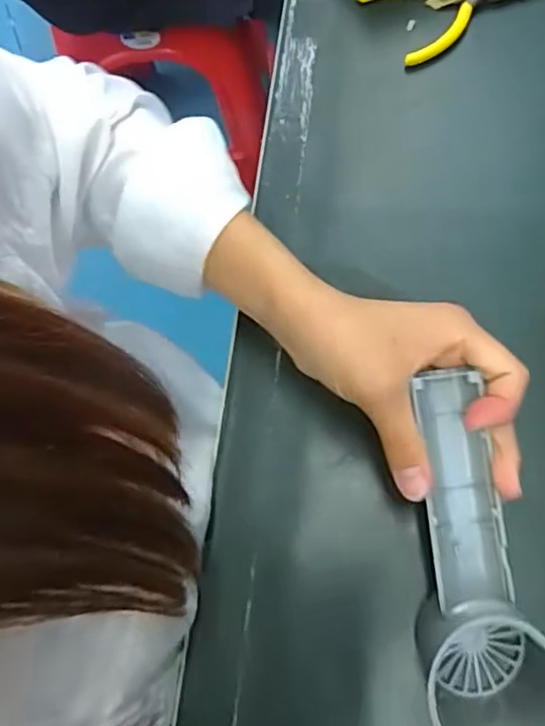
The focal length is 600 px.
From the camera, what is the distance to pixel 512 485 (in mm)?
276

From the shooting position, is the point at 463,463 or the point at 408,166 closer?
the point at 463,463

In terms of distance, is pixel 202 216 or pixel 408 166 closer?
pixel 202 216

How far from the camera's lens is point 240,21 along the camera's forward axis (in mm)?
859

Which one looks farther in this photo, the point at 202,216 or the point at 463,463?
the point at 202,216

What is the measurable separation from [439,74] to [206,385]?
0.309 meters

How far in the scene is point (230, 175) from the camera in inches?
13.30

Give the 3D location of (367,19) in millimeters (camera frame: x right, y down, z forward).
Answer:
(78, -288, 453)

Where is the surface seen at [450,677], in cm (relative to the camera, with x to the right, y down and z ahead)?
(8.9, 14.7, 31.5)

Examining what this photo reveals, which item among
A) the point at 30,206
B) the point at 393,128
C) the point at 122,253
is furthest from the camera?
the point at 393,128

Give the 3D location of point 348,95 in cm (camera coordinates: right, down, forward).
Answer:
(5.8, -20.7, 43.2)

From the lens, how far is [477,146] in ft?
1.339

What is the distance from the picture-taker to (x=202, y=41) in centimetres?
89.9

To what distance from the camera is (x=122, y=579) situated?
223 mm

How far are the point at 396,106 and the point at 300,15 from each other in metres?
0.126

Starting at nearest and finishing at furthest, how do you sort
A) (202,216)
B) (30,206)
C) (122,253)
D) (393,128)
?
(30,206)
(202,216)
(122,253)
(393,128)

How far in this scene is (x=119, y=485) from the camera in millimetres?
222

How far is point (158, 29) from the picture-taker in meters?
0.889

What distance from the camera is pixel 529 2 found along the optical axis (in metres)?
0.437

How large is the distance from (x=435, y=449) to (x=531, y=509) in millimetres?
114

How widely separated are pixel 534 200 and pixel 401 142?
0.106m

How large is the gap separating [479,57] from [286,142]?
177mm

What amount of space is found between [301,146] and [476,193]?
133mm
